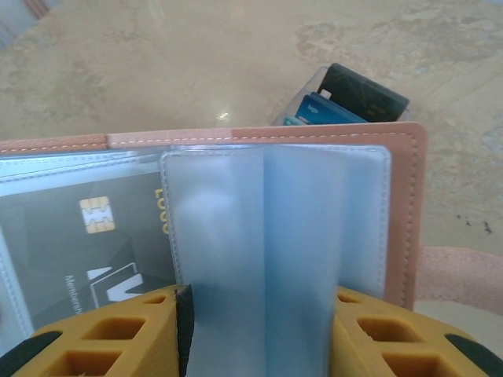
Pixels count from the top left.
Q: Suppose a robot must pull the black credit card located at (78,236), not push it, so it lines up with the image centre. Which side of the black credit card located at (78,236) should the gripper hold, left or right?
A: right
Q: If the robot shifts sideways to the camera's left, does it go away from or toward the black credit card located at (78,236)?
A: toward
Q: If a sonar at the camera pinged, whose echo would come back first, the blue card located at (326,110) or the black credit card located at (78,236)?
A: the black credit card
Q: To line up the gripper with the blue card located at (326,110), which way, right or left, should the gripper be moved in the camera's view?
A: right
